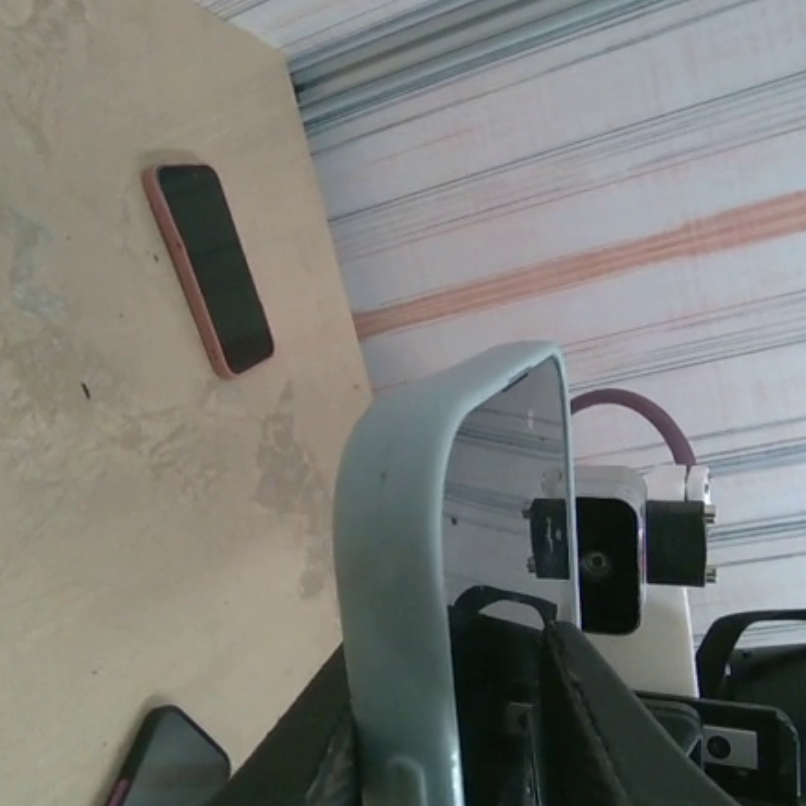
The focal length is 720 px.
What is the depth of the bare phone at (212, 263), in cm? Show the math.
True size ≈ 14.7 cm
Edges: (174, 164), (252, 367)
Apparent size = √((252 − 174)² + (367 − 164)²) = 217 px
Depth = focal length × true size / apparent size = 720 × 14.7 / 217 = 48.8 cm
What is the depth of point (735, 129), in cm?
66.5
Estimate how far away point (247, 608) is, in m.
0.479
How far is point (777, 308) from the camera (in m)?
0.684
